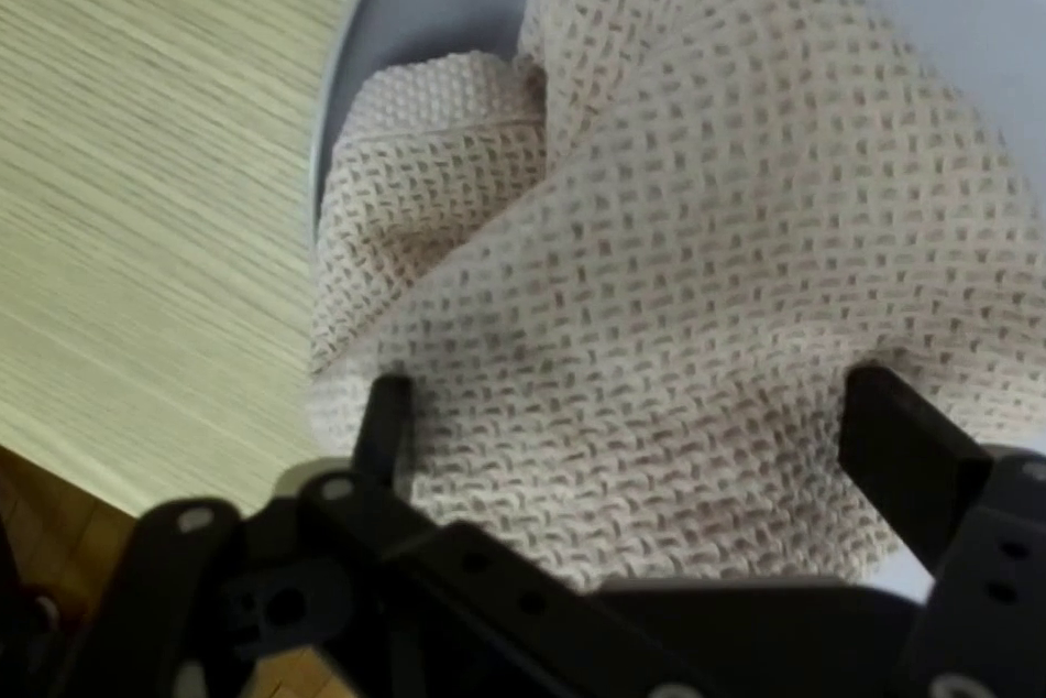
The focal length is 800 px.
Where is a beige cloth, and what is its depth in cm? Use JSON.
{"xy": [668, 217], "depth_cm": 14.0}
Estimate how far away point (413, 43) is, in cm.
19.4
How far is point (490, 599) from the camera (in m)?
0.084
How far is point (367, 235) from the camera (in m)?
0.183
